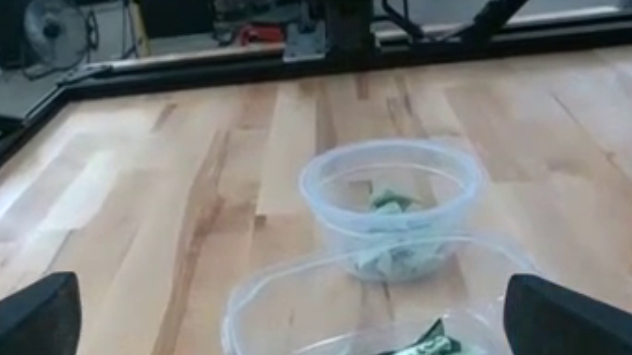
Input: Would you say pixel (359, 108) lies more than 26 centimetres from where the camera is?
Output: Yes
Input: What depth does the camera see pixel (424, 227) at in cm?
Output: 37.8 centimetres
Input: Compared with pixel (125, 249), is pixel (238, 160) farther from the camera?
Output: Yes
